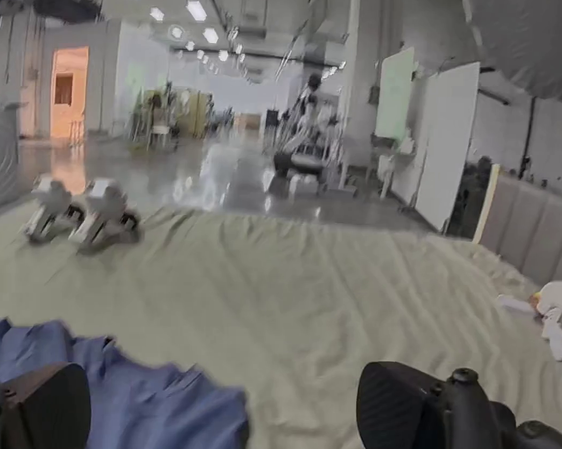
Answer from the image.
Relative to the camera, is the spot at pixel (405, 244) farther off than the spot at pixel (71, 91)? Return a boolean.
false
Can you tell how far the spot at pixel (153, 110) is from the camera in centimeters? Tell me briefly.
Roughly 572 cm.
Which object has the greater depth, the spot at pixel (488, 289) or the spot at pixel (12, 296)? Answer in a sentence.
The spot at pixel (488, 289) lies farther out.
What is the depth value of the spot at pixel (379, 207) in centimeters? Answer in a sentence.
The depth is 379 cm.
